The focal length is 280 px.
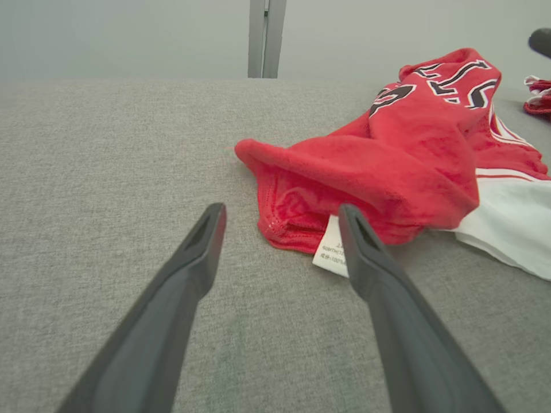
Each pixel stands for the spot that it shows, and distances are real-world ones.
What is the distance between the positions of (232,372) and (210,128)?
7.89 inches

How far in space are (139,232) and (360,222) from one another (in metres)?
0.136

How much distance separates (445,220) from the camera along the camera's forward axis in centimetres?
14.4

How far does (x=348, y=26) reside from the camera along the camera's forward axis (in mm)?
647

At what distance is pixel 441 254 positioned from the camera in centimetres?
18.6

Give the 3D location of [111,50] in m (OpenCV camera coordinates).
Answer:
(-0.349, -0.333, 0.567)

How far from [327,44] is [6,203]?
2.290ft

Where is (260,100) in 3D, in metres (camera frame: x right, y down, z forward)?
(-0.016, -0.121, 0.313)

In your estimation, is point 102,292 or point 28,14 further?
point 28,14

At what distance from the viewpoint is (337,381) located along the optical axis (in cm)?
13.3

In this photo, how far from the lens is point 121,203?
183 mm

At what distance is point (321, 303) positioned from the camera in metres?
0.154

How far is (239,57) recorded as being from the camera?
637mm

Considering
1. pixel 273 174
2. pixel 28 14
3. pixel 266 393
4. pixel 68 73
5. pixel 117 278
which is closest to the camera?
pixel 266 393

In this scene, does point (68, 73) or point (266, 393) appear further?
point (68, 73)

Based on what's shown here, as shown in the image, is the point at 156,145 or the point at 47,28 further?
the point at 47,28

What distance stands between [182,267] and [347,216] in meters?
0.054

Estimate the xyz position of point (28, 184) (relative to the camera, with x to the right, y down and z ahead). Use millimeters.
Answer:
(-171, -15, 187)

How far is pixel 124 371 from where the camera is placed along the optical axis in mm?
55

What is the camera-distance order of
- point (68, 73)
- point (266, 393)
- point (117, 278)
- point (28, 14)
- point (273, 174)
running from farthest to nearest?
point (68, 73) → point (28, 14) → point (273, 174) → point (117, 278) → point (266, 393)

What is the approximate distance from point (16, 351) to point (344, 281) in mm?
165

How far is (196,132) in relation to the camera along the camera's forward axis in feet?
0.816
